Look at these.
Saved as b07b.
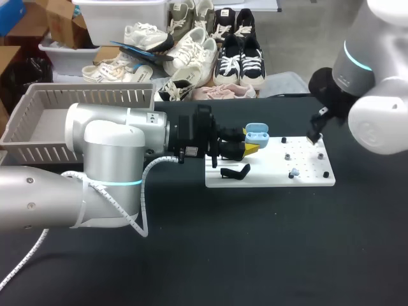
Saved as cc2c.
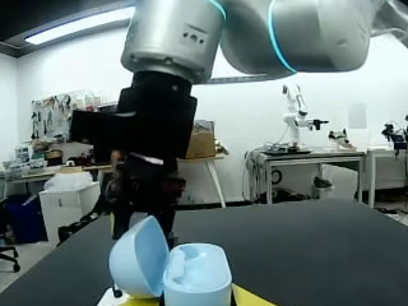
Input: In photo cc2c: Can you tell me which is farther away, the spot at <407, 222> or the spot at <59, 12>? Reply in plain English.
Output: Of the spot at <407, 222> and the spot at <59, 12>, the camera is farther from the spot at <59, 12>.
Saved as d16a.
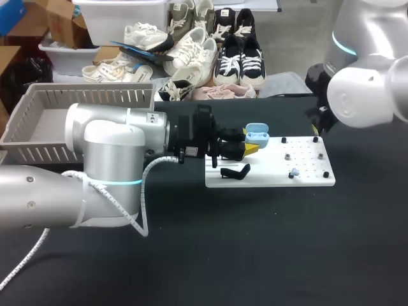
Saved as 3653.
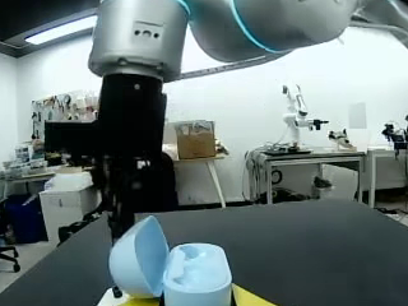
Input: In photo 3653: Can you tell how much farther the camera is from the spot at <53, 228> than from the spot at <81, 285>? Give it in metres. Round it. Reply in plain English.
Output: The depth of the spot at <53, 228> exceeds that of the spot at <81, 285> by 1.7m.
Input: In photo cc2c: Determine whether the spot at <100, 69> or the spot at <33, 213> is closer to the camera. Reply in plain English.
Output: Of the spot at <33, 213> and the spot at <100, 69>, the one nearer the lens is the spot at <33, 213>.
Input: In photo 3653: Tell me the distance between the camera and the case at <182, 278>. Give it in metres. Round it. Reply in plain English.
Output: The case at <182, 278> has a depth from the camera of 0.1m.
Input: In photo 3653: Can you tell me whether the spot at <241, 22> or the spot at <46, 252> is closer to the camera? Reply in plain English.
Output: Weighing the spot at <241, 22> against the spot at <46, 252> for camera distance, the nearer is the spot at <241, 22>.
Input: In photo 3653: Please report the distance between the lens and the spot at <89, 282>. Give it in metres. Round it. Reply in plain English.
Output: Relative to the camera, the spot at <89, 282> sits at a depth of 0.3m.
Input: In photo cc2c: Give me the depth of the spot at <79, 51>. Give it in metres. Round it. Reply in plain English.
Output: The estimated depth of the spot at <79, 51> from the camera is 3.2m.
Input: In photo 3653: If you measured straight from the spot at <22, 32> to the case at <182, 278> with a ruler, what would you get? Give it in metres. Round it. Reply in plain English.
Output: Between the spot at <22, 32> and the case at <182, 278>, the distance is 3.9m.
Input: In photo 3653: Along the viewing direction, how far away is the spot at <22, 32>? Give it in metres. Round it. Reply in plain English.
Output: From where the picture was taken, the spot at <22, 32> is about 2.7m away.
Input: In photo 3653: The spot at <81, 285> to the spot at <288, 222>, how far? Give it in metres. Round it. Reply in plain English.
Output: A string stretched from the spot at <81, 285> to the spot at <288, 222> would measure 0.4m.
